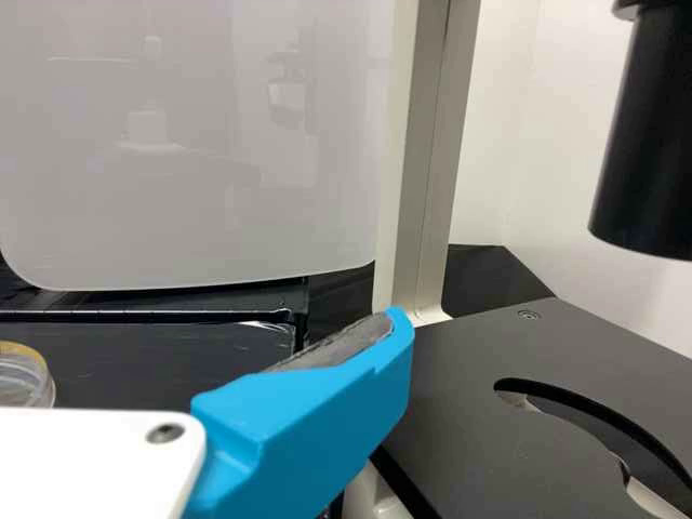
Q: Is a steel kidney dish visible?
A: Nope.
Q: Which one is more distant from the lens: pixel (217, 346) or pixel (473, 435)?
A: Pixel (217, 346).
